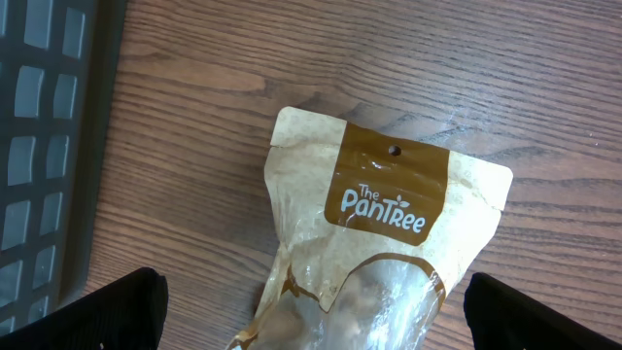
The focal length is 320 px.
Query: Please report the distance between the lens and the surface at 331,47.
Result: 21.0 centimeters
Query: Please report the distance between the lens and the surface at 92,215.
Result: 24.5 centimeters
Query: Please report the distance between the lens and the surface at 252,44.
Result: 21.7 centimeters
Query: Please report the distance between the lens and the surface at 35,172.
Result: 17.4 centimeters
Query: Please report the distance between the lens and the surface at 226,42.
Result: 21.9 centimeters
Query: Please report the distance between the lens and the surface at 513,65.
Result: 19.6 centimeters
